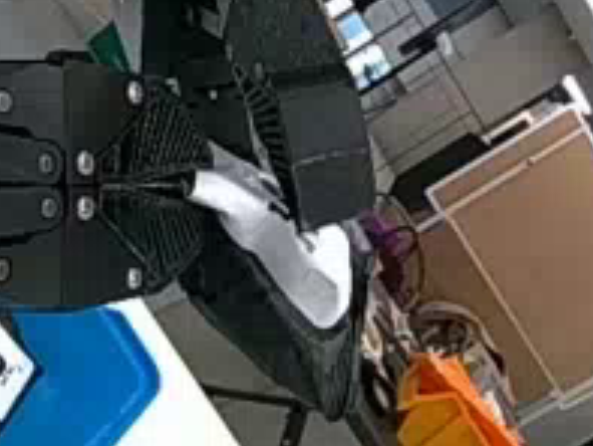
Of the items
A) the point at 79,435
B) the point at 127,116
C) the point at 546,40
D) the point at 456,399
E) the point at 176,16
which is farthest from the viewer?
the point at 546,40

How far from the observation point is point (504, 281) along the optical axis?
329.8 cm

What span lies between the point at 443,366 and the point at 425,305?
185.6 centimetres

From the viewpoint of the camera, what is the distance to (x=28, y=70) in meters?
0.149

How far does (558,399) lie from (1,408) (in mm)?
3353

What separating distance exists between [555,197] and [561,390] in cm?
102.9

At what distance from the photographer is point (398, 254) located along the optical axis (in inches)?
119.31

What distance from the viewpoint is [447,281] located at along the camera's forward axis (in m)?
3.336

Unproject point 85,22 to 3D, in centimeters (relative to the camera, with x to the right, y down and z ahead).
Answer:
(-96.9, -94.6, 324.0)

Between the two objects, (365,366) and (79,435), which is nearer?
(79,435)

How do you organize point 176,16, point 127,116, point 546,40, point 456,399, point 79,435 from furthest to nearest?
point 546,40
point 456,399
point 79,435
point 176,16
point 127,116

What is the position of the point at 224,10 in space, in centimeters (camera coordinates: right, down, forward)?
(-2.3, -7.0, 21.8)

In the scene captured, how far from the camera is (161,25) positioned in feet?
0.864

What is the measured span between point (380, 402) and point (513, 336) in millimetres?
2257

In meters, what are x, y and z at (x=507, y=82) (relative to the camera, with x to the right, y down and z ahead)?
(1.670, -1.113, 4.953)

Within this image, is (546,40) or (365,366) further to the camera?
(546,40)

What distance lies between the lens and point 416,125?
5.216 meters

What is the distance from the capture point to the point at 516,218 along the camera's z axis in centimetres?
325.2

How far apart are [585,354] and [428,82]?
8.720ft

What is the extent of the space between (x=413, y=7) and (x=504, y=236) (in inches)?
98.18

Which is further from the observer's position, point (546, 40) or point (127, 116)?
point (546, 40)

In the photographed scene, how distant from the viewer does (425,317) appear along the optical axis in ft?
10.237

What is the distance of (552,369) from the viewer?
3.327 metres
